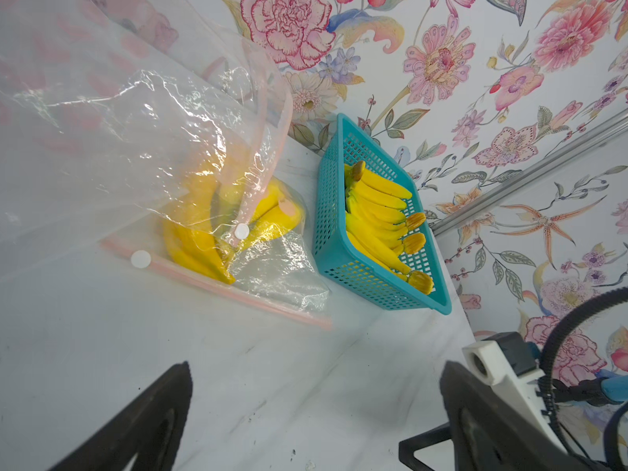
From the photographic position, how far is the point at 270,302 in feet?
1.086

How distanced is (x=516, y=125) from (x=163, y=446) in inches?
33.72

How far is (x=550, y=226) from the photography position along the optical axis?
71.7 centimetres

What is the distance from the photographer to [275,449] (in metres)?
0.266

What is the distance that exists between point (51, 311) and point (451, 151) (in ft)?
2.607

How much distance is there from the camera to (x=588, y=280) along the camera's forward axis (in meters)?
0.631

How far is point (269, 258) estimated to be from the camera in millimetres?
304

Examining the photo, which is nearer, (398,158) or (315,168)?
(315,168)

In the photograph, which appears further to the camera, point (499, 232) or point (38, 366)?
point (499, 232)

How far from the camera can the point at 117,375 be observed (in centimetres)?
21.6

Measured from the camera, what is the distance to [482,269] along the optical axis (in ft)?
2.672

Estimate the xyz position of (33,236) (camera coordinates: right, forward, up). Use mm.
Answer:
(-231, 221, 0)

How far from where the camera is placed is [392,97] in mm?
562

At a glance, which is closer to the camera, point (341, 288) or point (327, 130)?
point (341, 288)

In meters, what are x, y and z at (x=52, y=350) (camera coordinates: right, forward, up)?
(-0.193, 0.199, -0.079)

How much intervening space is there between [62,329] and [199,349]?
0.105m

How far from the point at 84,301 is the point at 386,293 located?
0.374 meters
